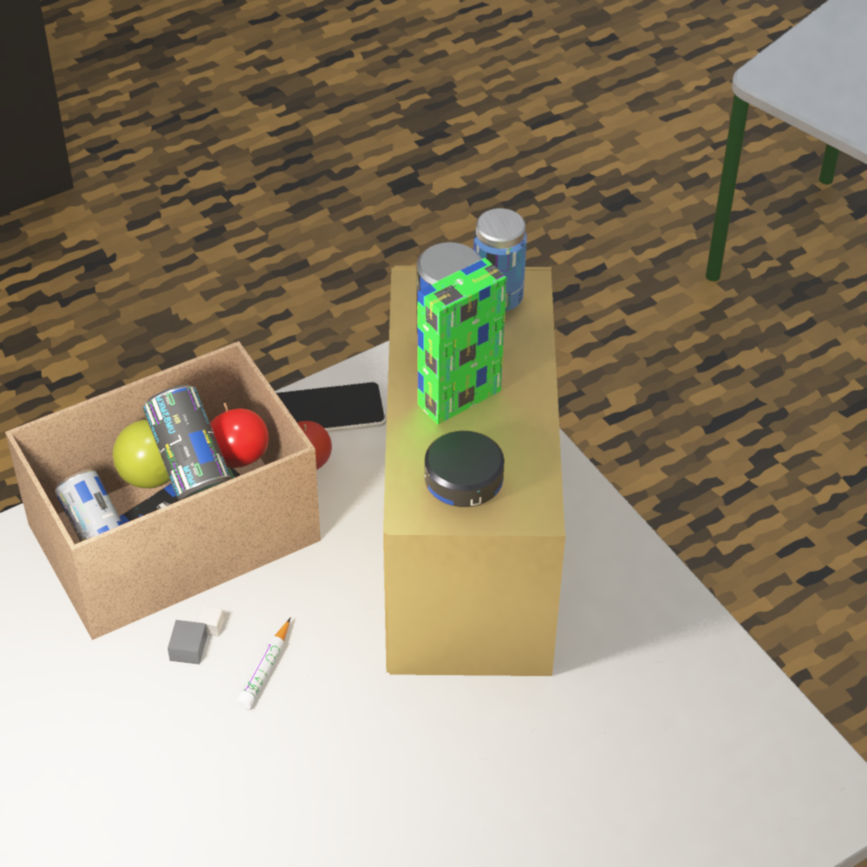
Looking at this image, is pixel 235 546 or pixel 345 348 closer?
pixel 235 546

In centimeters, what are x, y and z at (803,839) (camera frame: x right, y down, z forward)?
(39.7, 43.6, 198.4)

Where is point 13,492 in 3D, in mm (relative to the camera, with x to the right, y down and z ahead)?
(-712, 101, 3134)

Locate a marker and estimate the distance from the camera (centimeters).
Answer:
(263, 668), 210.7 centimeters

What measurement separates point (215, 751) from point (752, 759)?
1.955 feet

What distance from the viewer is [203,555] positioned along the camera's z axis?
7.060 feet

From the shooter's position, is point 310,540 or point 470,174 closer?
point 310,540

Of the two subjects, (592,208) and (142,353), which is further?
(592,208)

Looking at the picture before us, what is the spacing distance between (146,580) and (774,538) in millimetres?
1308

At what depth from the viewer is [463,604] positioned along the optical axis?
6.631ft

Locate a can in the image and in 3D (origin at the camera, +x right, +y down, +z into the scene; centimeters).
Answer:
[464,468], at (3.2, 3.7, 194.7)

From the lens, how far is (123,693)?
2.103 meters

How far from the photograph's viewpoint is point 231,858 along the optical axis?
1.964 metres

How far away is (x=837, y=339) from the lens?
339.2 centimetres

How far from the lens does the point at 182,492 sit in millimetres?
2102

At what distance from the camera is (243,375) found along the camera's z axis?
2.263 metres

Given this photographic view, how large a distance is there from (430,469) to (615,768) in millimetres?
401

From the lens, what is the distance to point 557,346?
3.375 metres

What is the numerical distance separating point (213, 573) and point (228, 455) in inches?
5.62
